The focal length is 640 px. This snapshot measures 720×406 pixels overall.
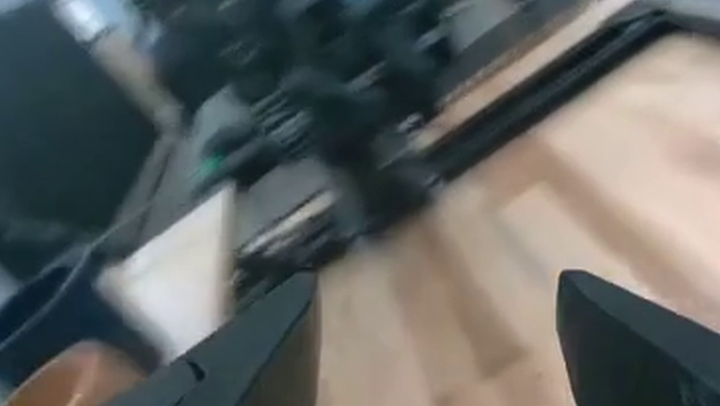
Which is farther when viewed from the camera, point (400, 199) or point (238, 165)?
point (238, 165)

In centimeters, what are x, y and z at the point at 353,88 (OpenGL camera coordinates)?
(-0.5, 9.5, -52.6)

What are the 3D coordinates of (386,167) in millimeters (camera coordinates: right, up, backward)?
(30, 40, -707)

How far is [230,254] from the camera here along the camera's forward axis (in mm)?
558

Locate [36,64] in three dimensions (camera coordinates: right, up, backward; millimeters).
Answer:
(-2075, 891, -4123)

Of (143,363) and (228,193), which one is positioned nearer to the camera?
(143,363)

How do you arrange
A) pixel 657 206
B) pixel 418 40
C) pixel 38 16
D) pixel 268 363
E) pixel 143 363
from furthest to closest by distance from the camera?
pixel 38 16 → pixel 418 40 → pixel 657 206 → pixel 143 363 → pixel 268 363

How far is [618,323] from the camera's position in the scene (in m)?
0.084

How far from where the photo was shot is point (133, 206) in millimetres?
4358

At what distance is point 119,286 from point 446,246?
12.75 inches

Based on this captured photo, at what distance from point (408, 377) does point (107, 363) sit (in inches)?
9.75

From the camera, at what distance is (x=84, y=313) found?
415 mm

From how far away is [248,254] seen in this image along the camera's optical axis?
0.735 meters

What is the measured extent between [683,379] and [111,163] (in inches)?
182.52

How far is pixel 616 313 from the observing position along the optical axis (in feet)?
0.279

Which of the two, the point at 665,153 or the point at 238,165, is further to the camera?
the point at 238,165

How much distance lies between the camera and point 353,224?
72.6 centimetres

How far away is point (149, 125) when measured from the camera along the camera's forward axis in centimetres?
488.0

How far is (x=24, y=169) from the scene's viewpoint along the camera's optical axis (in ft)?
12.259

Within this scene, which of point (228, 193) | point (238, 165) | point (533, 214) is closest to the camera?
point (533, 214)

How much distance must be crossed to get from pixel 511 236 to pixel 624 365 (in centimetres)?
51.2

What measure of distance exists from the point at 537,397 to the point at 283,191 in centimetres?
63.4

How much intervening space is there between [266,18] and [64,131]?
3.980 m
